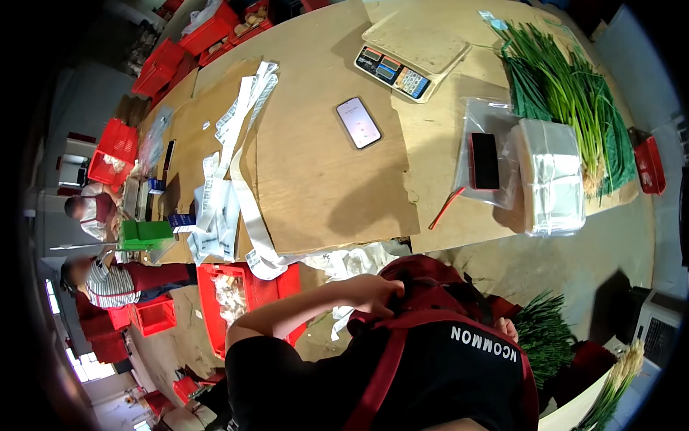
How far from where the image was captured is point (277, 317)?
0.29 meters

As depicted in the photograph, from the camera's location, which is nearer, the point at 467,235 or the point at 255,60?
the point at 467,235

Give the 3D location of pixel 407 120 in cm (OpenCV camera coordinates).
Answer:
(12.8, -27.3, 57.9)

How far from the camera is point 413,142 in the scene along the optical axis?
1.878 ft

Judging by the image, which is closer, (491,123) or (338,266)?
(491,123)

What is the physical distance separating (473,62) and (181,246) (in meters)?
1.38

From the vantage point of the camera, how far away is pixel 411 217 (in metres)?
0.57

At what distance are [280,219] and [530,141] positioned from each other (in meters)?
0.76

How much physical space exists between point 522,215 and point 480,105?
35.2cm

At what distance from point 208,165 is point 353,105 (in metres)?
0.60

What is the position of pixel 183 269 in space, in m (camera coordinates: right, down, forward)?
(-1.297, 0.386, 1.180)

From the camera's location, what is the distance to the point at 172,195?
0.78 m

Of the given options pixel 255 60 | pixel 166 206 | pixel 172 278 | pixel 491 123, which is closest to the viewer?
pixel 491 123

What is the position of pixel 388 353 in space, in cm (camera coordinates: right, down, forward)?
(2.6, 14.0, 19.1)

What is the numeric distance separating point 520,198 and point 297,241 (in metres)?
0.68

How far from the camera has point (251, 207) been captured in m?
0.63

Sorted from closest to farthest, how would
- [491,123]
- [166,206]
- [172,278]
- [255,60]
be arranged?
[491,123], [255,60], [166,206], [172,278]

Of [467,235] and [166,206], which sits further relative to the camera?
[166,206]

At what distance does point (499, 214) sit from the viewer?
531 millimetres

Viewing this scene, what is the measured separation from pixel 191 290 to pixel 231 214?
2.05 meters

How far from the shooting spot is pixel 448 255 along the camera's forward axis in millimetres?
1412

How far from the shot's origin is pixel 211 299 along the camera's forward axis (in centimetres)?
104.1

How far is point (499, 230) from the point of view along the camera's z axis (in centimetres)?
53.4
